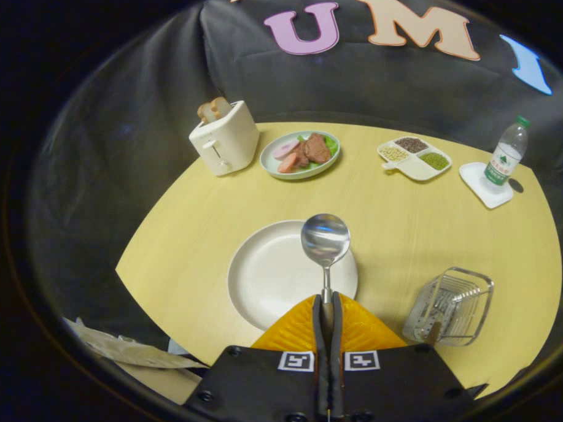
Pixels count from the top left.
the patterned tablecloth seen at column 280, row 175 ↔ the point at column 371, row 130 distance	can't see any patterned tablecloth
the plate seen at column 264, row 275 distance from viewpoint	0.325 m
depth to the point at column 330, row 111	0.665 m
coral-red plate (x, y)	no coral-red plate in this image
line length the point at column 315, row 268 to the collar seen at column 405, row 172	not visible
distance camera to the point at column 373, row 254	0.297 m
